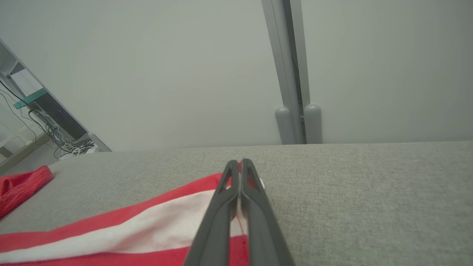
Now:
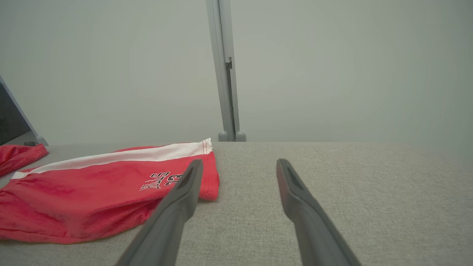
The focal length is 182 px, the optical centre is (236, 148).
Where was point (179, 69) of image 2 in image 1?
[210, 17]
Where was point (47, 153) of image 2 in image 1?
[51, 178]
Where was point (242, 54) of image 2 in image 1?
out of view
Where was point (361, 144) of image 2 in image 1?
out of view
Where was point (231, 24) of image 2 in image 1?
out of view
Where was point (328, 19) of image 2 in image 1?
out of view
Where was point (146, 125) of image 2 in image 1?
[185, 110]
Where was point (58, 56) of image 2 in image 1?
[74, 41]
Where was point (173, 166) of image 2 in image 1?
out of view
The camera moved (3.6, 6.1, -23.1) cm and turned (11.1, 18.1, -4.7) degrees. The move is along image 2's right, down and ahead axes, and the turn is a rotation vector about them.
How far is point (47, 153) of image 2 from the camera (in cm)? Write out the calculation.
Match in image 1: (51, 178)
Lens distortion: too large to triangulate
Depth ≈ 41.8 cm
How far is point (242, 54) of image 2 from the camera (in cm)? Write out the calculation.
Match in image 1: out of view, so can't triangulate
Depth ≈ 57.0 cm
